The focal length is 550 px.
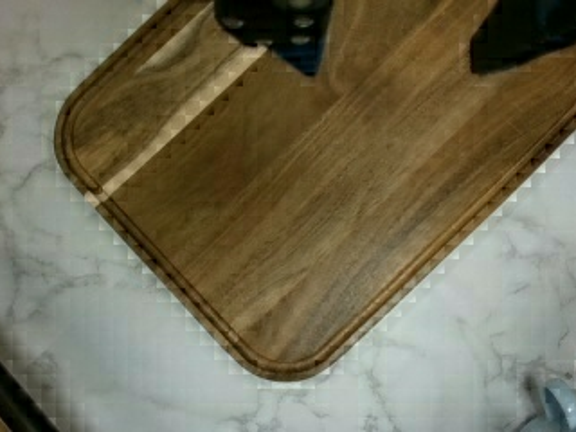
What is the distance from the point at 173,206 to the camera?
1.497 ft

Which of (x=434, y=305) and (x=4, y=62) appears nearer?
(x=434, y=305)

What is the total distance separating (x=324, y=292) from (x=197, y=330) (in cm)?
11.0

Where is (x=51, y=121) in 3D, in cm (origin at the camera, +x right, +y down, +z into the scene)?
(-20.3, -8.1, 47.7)

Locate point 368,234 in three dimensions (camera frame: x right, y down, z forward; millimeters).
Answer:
(64, 15, 446)

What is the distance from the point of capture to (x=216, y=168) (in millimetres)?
457

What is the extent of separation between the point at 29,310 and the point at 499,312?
15.13 inches

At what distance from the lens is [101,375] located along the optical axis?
0.46 meters

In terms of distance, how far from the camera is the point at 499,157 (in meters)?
0.45

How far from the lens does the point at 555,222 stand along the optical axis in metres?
0.45

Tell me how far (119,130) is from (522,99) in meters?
0.33

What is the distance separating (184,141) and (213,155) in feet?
0.09

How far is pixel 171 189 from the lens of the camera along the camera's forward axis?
0.46 meters

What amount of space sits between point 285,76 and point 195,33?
86 millimetres

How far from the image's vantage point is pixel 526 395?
0.44 metres

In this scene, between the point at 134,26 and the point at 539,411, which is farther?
the point at 134,26

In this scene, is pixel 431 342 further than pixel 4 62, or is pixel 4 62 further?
pixel 4 62

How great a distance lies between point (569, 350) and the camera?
17.44 inches

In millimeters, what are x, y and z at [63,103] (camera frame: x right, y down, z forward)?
(-192, -96, 476)

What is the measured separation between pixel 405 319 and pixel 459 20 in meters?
0.25

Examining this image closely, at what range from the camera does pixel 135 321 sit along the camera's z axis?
459mm
